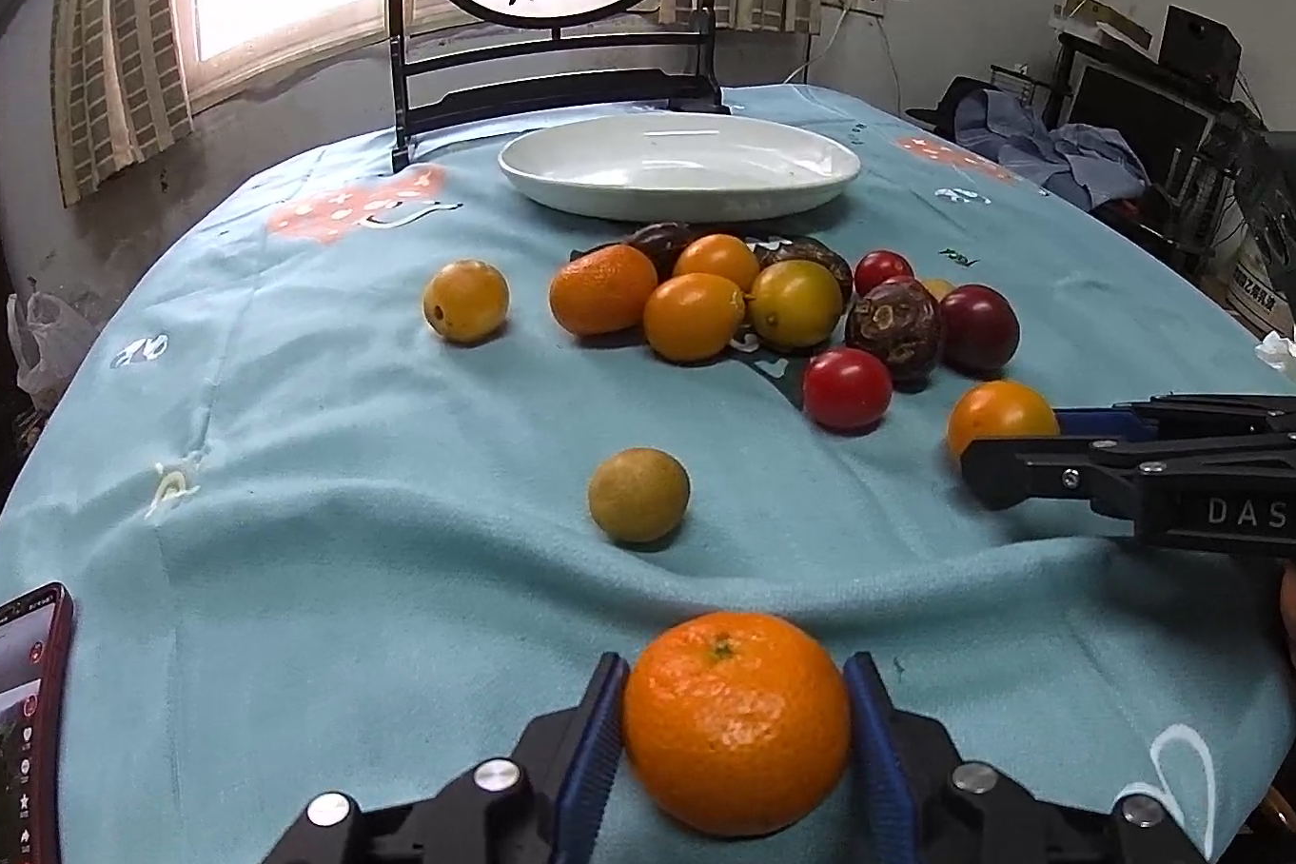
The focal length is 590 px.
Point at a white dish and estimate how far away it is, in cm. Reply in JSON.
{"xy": [619, 167], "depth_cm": 38.9}
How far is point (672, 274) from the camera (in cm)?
24.1
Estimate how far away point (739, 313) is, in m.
0.215
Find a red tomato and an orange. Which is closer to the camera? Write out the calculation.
Red tomato: pixel (847, 386), depth: about 19.1 cm
Orange: pixel (736, 704), depth: about 9.5 cm
Comparison: 9.5 < 19.1
Closer: orange
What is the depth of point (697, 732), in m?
0.093
